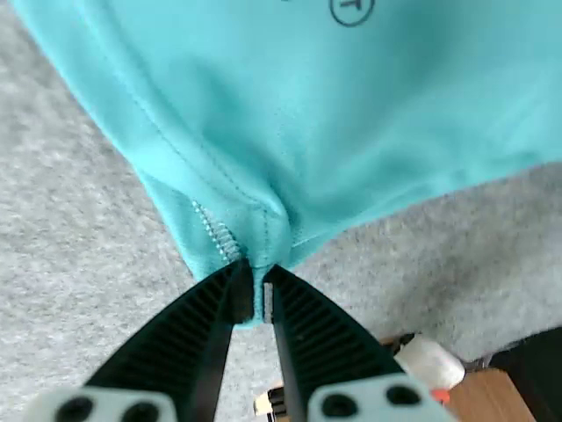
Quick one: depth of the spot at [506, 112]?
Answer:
13.7 centimetres
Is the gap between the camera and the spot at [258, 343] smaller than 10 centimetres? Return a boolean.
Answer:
False
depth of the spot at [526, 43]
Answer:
12.1 centimetres
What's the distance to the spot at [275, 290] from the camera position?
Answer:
11.8 centimetres
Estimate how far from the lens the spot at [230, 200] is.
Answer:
13.8 centimetres
